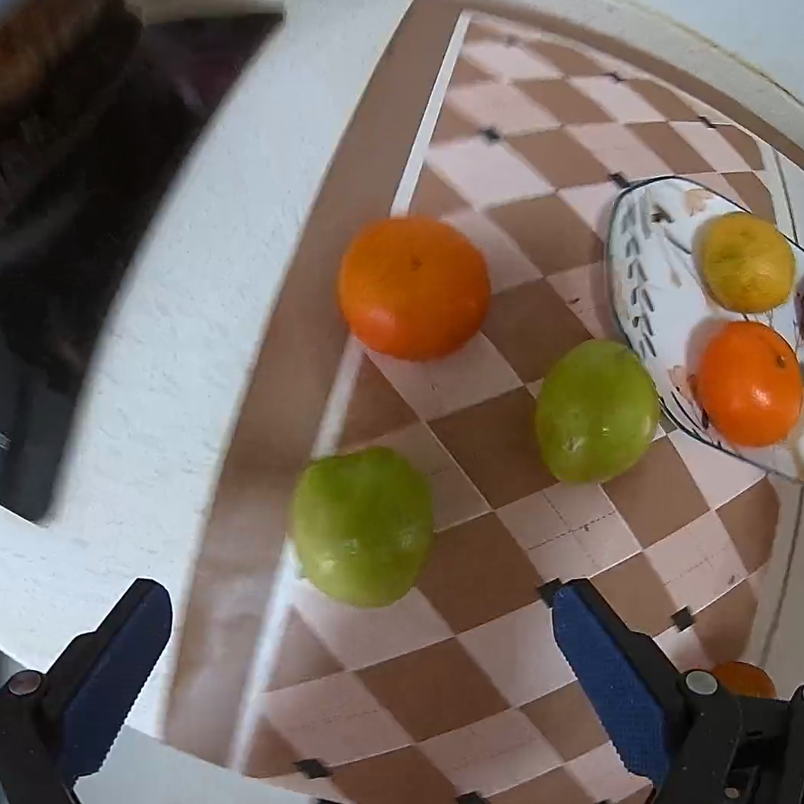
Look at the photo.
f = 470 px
[request] Which of the green fruit at pixel column 362, row 511 or the smaller orange at pixel column 734, row 674 would a wiper moving downward from the image's top border reach sooner?
[reply] The green fruit
[request] Which vertical rule-of-thirds line is the smaller orange at pixel column 734, row 674 farther from: left or right?
[reply] Left
[request] To slide the smaller orange at pixel column 734, row 674 horizontally in the image until it touches the bright orange at pixel column 414, row 281, which way does the smaller orange at pixel column 734, row 674 move, right or left?
[reply] Left
[request] If a loop walks image rows from top to bottom, which of the smaller orange at pixel column 734, row 674 or the bright orange at pixel column 414, row 281 does it hit first?
[reply] The bright orange
